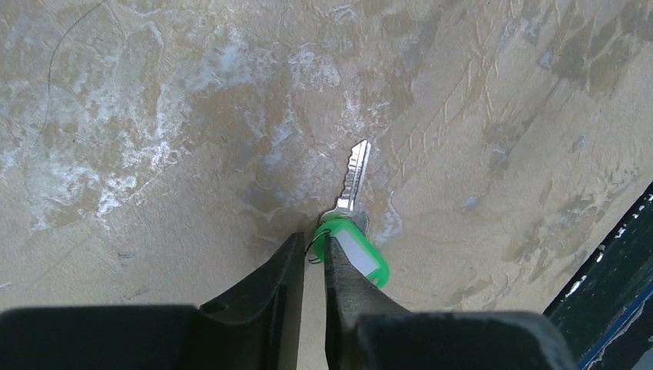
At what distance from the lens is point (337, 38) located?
0.130 meters

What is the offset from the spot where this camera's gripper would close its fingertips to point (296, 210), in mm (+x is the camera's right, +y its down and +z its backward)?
(-8, -14, -1)

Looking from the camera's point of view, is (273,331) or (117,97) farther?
(117,97)

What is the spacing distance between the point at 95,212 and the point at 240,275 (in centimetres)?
6.4

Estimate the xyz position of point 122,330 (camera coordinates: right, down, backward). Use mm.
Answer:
(-21, 14, -32)

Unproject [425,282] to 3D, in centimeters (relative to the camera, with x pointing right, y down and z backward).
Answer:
(5.2, 5.2, -18.3)

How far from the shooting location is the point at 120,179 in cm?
12.6

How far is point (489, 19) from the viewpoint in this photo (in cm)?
14.3

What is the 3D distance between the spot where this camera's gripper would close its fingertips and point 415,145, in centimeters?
6.5

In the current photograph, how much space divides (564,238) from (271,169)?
18.3 centimetres

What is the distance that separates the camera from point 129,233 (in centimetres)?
13.3

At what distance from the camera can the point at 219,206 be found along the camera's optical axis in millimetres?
139

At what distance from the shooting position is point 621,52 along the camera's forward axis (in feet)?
0.548

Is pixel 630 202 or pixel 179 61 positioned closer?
pixel 179 61

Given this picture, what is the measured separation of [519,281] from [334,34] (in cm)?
18.0

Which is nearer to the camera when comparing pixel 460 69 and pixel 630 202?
pixel 460 69

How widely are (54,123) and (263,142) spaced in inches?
2.86

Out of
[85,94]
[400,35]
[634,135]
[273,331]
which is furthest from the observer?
[634,135]

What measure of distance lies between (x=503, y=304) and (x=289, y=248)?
0.513ft

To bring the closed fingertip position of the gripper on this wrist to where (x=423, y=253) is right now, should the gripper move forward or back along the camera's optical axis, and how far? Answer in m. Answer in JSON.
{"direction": "forward", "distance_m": 0.027}

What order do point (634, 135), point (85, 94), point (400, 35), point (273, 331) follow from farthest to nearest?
1. point (634, 135)
2. point (400, 35)
3. point (85, 94)
4. point (273, 331)

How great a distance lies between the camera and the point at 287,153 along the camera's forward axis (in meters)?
0.140

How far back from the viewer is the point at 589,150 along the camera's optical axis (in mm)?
183

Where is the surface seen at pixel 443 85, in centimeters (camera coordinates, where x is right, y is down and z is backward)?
(5.0, -4.6, -14.8)

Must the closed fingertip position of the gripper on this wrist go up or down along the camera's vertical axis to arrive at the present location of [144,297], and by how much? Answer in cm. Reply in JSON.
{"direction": "down", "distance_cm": 2.4}

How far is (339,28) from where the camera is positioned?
0.129m
